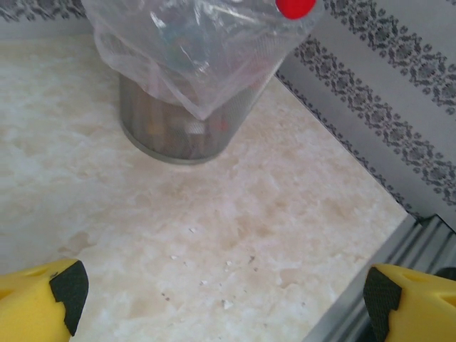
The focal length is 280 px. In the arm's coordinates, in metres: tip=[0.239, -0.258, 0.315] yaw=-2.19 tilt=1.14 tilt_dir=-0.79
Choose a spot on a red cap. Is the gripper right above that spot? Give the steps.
Red cap: pixel (298, 12)
Where the gripper would land: below the image
Error right in the image ≈ 0.061 m
Error up in the image ≈ 0.226 m
Image right, in the arm's axes = (cos(yaw), sin(yaw)) = (cos(-2.19), sin(-2.19)) = (-0.580, -0.814)
Image up, in the arm's axes = (-sin(yaw), cos(yaw)) = (0.814, -0.580)
Move = error right * image right + error up * image up = 0.061 * (-0.580, -0.814) + 0.226 * (0.814, -0.580) = (0.149, -0.181) m
New position = tip + move = (0.239, -0.258) + (0.149, -0.181) = (0.388, -0.439) m
Length of the move = sqrt(0.149^2 + (-0.181)^2) = 0.234 m
Lined up (within 0.02 m)? 0.234 >= 0.02, so no
